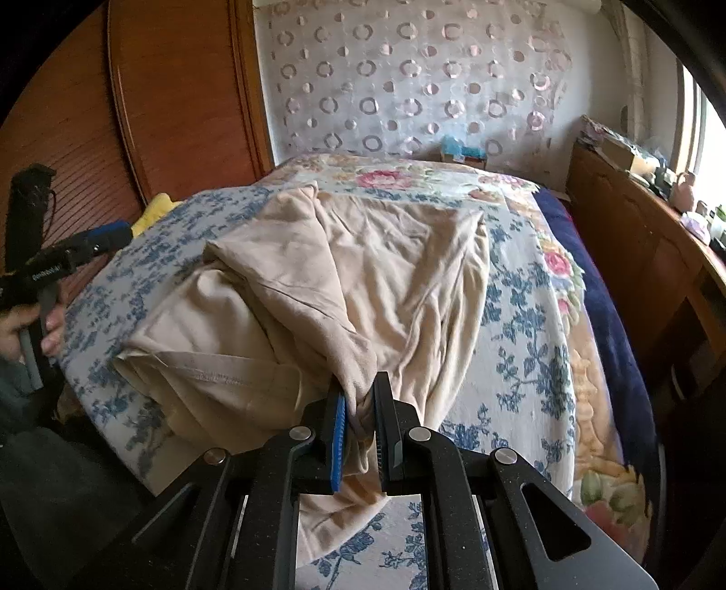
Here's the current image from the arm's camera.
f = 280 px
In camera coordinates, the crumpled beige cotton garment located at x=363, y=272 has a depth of 0.25 m.
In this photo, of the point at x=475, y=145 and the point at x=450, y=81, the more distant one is the point at x=475, y=145.
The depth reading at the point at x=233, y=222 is 0.41 m.
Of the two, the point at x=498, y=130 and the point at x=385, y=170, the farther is the point at x=498, y=130.
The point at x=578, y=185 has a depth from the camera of 1.38 m.
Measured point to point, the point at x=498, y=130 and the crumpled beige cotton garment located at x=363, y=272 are 2.04 m apart.
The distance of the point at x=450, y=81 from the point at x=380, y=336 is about 2.09 m.
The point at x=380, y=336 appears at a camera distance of 0.21 m.
